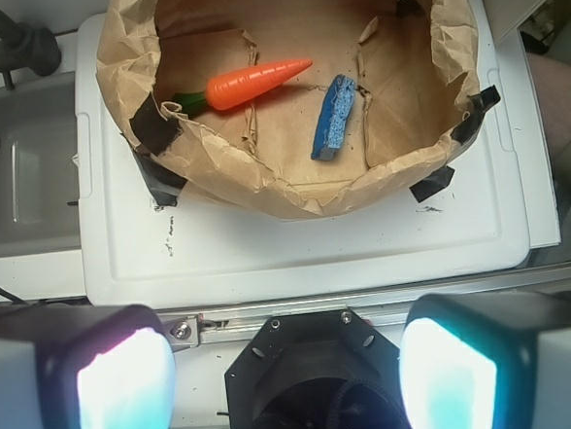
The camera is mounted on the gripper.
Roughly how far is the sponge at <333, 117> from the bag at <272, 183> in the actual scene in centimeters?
approx. 13.8 cm
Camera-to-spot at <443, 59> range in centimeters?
approx. 20.9 cm
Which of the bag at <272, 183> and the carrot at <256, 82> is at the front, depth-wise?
the bag
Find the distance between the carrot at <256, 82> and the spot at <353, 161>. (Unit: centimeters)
approx. 11.4 cm
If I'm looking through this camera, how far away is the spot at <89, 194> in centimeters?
approx. 30.0 cm
